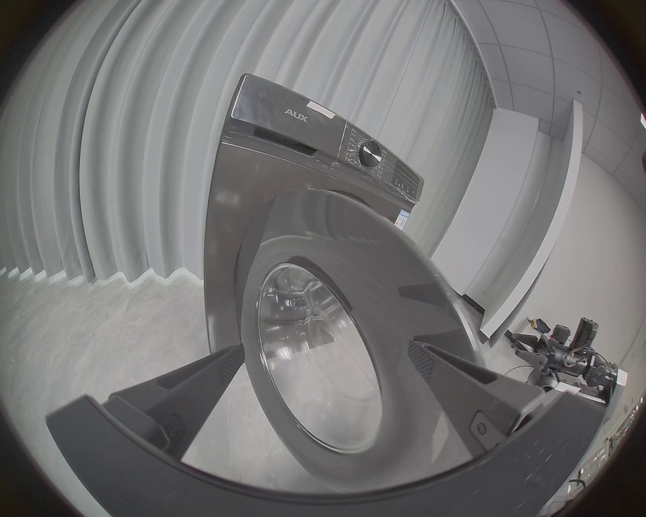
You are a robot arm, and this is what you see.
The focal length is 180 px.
The surface at 412,155 lies at roughly 113.3 centimeters from the camera.
Along the camera's viewing axis, the surface at 457,202 is 193.5 centimeters out.
Taking depth into account, the surface at 412,155 and the surface at 208,333 are 160.8 centimeters apart.
The camera sees the surface at 200,163 at a depth of 58.6 centimeters.
In this image, the depth of the surface at 430,133 is roughly 108.6 centimeters.
From the lens, the surface at 208,333 is about 43.3 centimeters away.
The surface at 480,267 has a depth from the camera of 190.9 centimeters.
